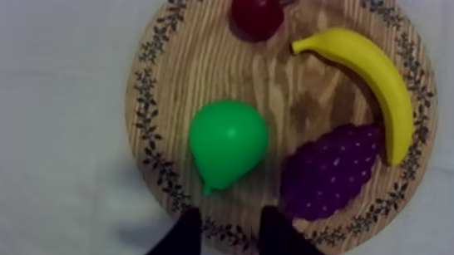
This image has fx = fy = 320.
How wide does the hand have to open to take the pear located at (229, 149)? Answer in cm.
6.9 centimetres
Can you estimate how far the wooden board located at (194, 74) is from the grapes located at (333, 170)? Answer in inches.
6.5 inches
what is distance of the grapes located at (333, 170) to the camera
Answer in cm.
27.0 centimetres
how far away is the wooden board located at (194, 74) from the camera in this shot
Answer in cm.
31.6 centimetres
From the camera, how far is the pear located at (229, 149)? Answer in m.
0.266 metres
